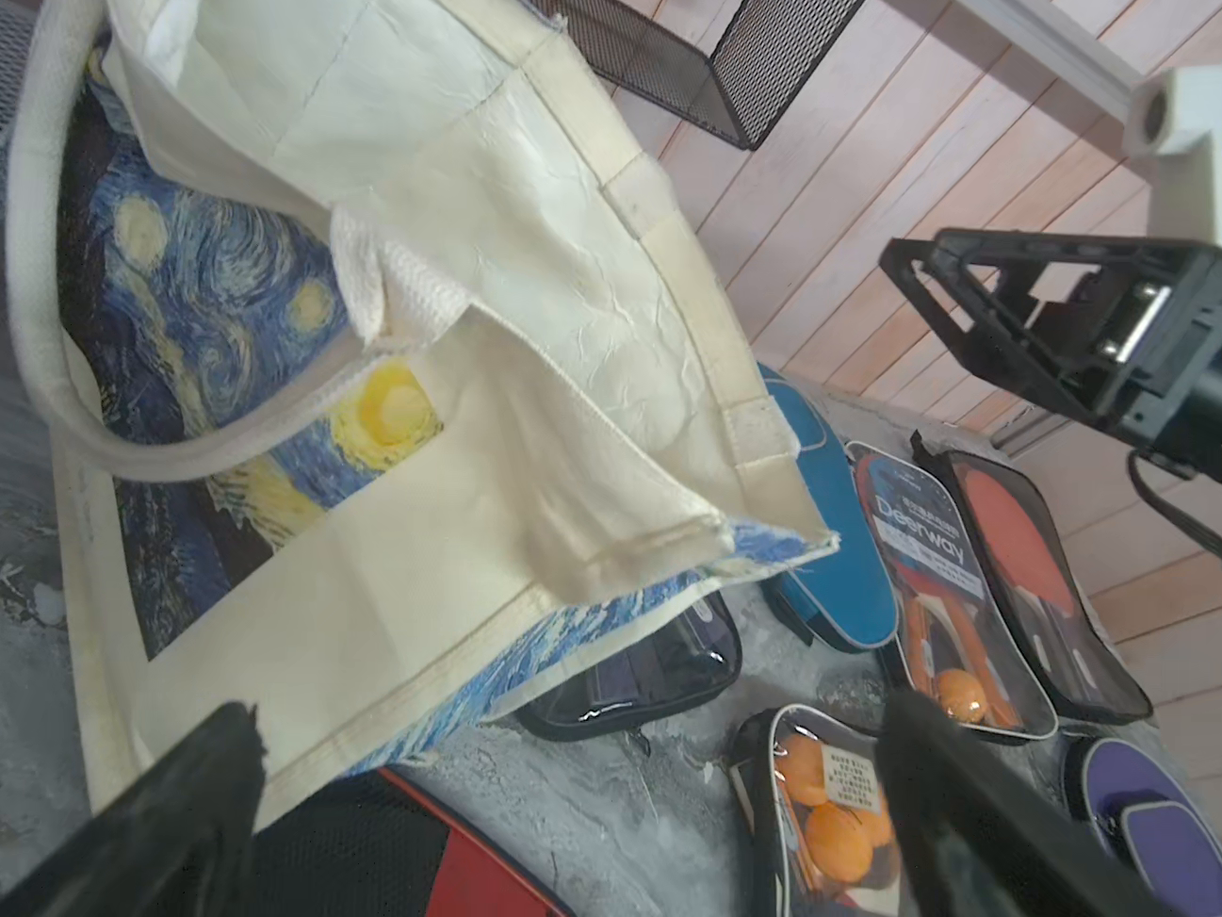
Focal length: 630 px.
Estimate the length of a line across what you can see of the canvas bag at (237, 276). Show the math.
Actual size ≈ 27.4 cm
Opposite edges: (25, 378), (608, 99)
Size in pixels = √((608 - 25)² + (378 - 99)²) = 646 px
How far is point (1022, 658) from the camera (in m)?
0.574
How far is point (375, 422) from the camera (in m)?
0.185
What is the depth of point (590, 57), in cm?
33.5
